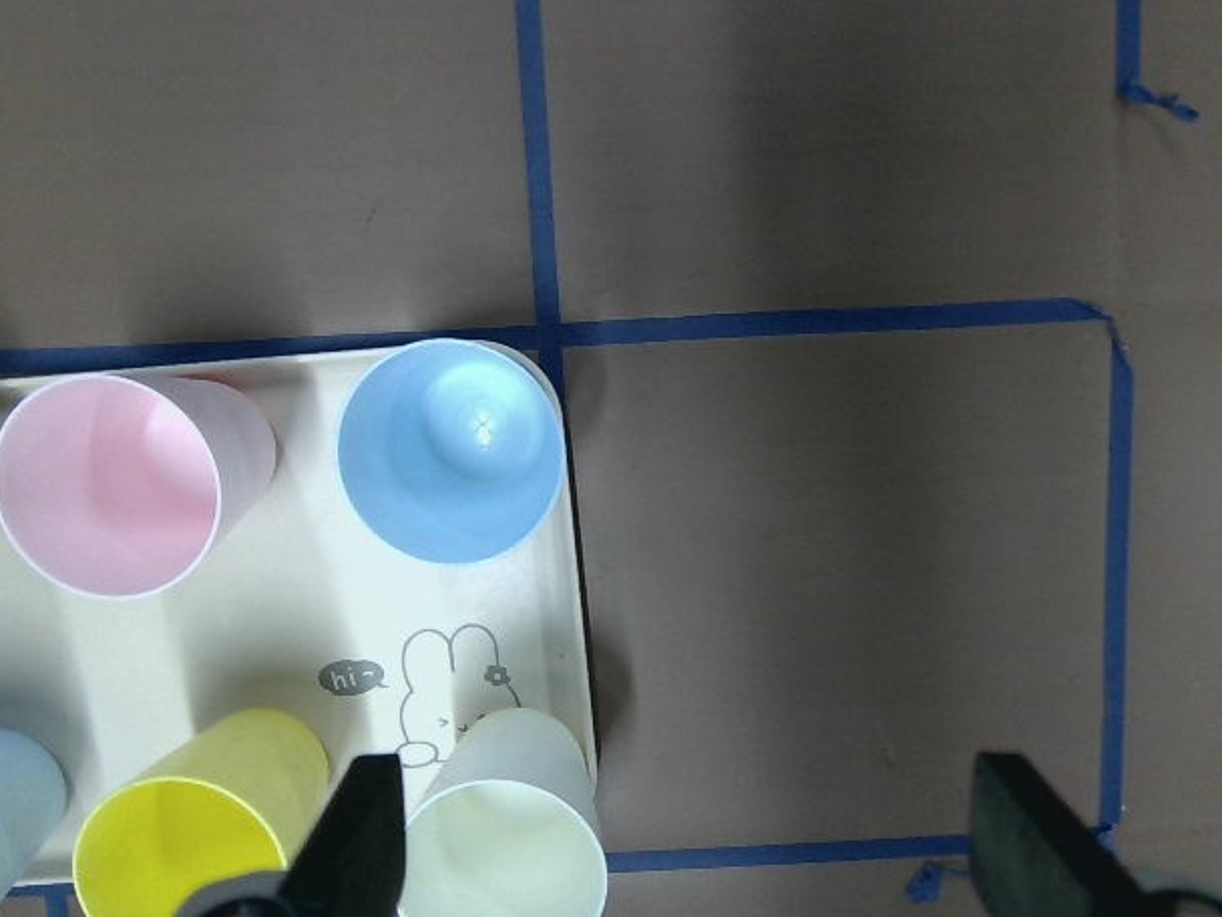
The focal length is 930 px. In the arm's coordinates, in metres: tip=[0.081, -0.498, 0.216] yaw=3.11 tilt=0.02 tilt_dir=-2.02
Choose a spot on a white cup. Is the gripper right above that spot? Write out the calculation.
White cup: at (505, 841)
Going straight down, the gripper lands at: (652, 520)
Error right in the image ~ -0.066 m
Error up in the image ~ -0.137 m
Image right, in the arm's axes = (cos(yaw), sin(yaw)) = (cos(3.11), sin(3.11)) = (-1.000, 0.032)
Image up, in the arm's axes = (-sin(yaw), cos(yaw)) = (-0.032, -1.000)
Move = error right * image right + error up * image up = -0.066 * (-1.000, 0.032) + (-0.137) * (-0.032, -1.000) = (0.070, 0.135) m
New position = tip + move = (0.081, -0.498) + (0.070, 0.135) = (0.151, -0.363) m
Distance to move = sqrt(0.070**2 + 0.135**2) = 0.152 m
Lined up (within 0.02 m)? 0.152 >= 0.02, so no
